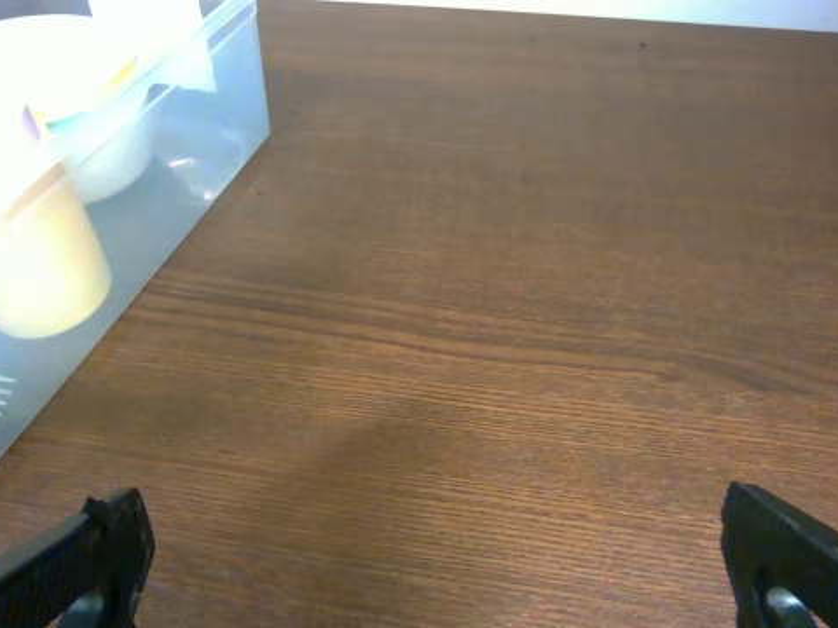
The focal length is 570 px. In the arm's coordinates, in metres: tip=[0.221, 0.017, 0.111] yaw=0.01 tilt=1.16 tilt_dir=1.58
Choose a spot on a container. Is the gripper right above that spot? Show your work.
Container: pixel (61, 149)
Where the gripper would land: below the picture
Gap right in the picture: about -0.140 m
Gap up in the picture: about 0.152 m
Picture right, in the arm's axes = (cos(yaw), sin(yaw)) = (cos(0.01), sin(0.01)) = (1.000, 0.010)
Picture up, in the arm's axes = (-sin(yaw), cos(yaw)) = (-0.010, 1.000)
Move = gap right * picture right + gap up * picture up = -0.140 * (1.000, 0.010) + 0.152 * (-0.010, 1.000) = (-0.142, 0.151) m
New position = tip + move = (0.221, 0.017) + (-0.142, 0.151) = (0.079, 0.168) m
Distance to move = sqrt((-0.142)^2 + 0.151^2) = 0.207 m
Lined up (within 0.02 m)? 0.207 >= 0.02, so no
